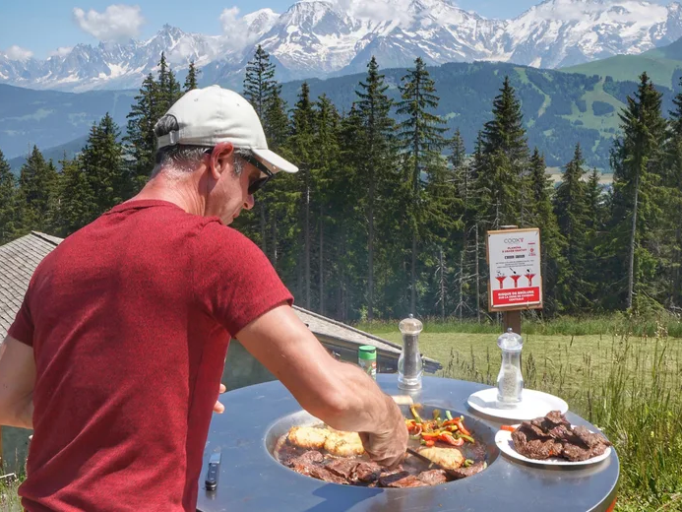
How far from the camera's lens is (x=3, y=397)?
1.89 meters

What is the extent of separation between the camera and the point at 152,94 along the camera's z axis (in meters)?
44.6

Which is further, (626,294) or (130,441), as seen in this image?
(626,294)

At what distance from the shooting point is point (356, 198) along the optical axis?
46.3 meters

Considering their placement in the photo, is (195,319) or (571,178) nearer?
(195,319)

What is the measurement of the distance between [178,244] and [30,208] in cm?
6666

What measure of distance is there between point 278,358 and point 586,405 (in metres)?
5.86

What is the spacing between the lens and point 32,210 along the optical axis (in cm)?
6072

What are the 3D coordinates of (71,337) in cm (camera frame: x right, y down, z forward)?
(-62, 19, 154)

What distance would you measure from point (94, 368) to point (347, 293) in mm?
50477

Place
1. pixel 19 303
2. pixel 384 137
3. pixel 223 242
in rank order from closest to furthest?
1. pixel 223 242
2. pixel 19 303
3. pixel 384 137

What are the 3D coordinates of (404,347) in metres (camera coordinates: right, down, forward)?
(0.39, 0.55, 4.07)

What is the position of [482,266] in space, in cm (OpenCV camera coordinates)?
(1065, 77, 5040)

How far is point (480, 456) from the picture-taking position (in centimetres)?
330

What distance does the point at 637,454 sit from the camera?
5.12 metres

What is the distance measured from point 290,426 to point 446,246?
151 feet

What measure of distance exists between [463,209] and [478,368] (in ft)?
126

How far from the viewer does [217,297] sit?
1.49 metres

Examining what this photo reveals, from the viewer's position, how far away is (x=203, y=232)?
4.96 feet

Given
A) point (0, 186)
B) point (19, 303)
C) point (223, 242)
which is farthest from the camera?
point (0, 186)

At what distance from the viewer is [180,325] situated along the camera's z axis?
5.00 ft

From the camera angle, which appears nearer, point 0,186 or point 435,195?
point 435,195

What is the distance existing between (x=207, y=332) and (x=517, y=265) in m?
5.36
